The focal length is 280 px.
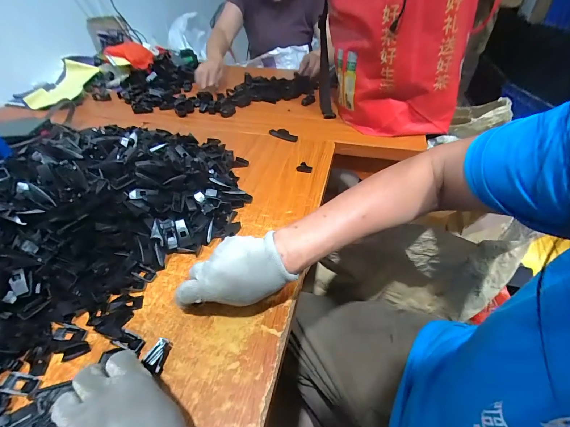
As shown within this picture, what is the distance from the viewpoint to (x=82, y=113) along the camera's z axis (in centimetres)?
84.8

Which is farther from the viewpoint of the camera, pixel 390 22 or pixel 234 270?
pixel 390 22

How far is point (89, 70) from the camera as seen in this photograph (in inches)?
36.47

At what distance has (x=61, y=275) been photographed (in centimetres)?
36.0

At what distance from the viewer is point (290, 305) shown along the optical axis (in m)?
0.36

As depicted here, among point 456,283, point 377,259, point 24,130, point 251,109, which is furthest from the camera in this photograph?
point 251,109

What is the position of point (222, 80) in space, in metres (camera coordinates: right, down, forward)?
(-0.197, -0.422, 0.882)

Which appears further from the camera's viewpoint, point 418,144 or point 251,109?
point 251,109

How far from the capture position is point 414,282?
491 mm

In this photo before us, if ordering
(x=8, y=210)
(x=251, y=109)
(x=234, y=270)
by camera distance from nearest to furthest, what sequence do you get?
(x=234, y=270), (x=8, y=210), (x=251, y=109)

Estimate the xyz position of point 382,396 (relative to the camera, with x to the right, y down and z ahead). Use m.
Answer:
(0.130, 0.243, 0.370)

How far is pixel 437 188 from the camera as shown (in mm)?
333

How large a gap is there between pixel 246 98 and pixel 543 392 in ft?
2.76

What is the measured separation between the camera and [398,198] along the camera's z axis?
13.05 inches

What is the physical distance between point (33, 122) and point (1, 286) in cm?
46.4

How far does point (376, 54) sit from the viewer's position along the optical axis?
571mm

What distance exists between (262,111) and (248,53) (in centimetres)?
59.3

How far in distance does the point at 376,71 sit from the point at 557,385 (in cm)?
57.9

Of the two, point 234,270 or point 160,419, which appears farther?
point 234,270

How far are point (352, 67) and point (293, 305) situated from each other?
54.9cm

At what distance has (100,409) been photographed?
0.710ft

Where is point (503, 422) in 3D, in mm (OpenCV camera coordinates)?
(154, 148, 197)

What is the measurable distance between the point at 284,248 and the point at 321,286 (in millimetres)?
325
